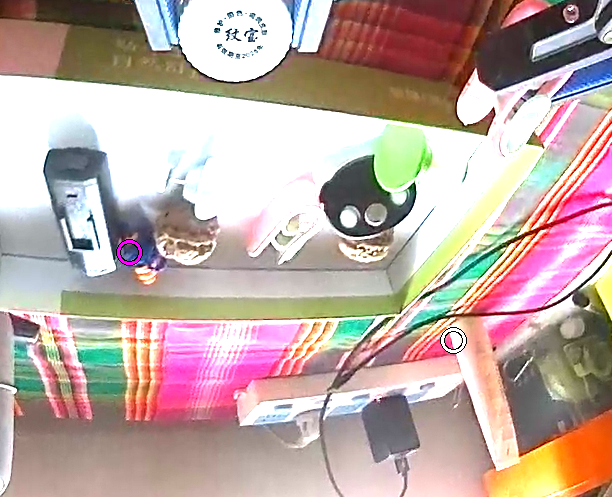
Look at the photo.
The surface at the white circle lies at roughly 18.0 inches from the camera.
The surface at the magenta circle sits 9.2 inches from the camera.
